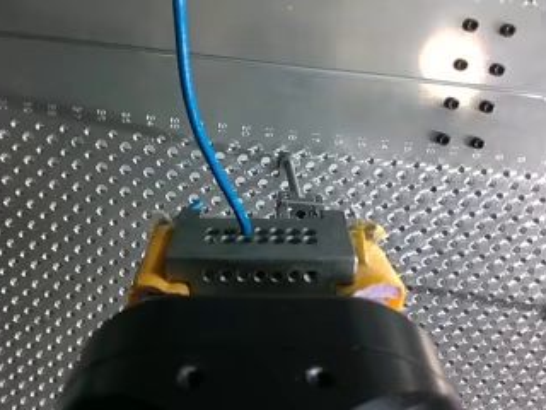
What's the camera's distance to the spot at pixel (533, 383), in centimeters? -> 53.9 cm.
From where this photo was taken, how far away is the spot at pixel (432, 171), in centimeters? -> 45.0 cm.
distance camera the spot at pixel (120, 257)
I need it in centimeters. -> 46.7 cm.
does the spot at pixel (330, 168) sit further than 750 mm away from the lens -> No.
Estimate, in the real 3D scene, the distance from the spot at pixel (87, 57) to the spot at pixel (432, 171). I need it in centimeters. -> 30.2 cm.
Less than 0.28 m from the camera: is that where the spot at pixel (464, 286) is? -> No.
